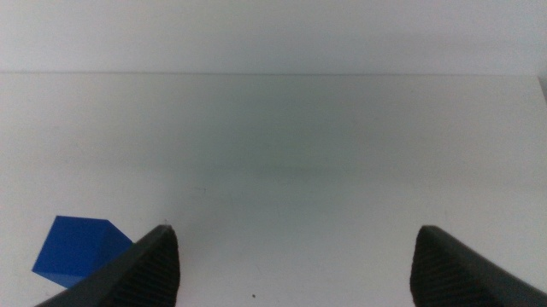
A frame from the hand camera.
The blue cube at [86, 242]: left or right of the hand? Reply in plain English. Horizontally, the blue cube at [86, 242] is offset from the gripper to the left.
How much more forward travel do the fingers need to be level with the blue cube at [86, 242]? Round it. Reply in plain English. The forward offset of the blue cube at [86, 242] from the gripper's fingertips along the approach axis is 18 cm.
